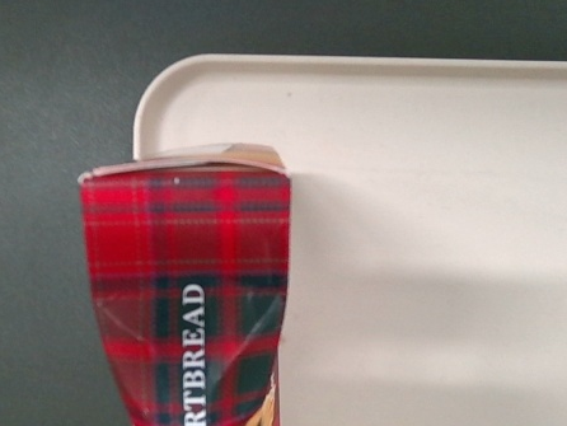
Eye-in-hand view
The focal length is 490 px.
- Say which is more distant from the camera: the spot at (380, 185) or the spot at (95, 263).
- the spot at (380, 185)
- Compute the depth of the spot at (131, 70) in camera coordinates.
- approximately 9.1 inches
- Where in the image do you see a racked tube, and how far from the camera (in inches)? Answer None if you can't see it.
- None
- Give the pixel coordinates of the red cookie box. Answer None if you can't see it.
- (188, 346)
